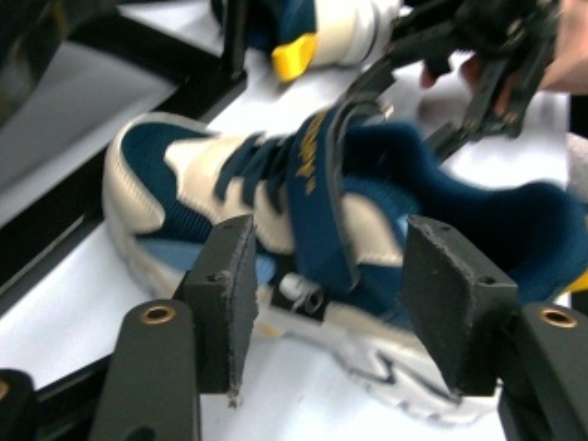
In this picture, how far from the camera is the shoe at (309, 212), in centimetres? A rough figure will do. -> 14 centimeters
What's the camera depth reading for the surface at (305, 315), in centimetres? A rough figure will do. -> 16 centimeters
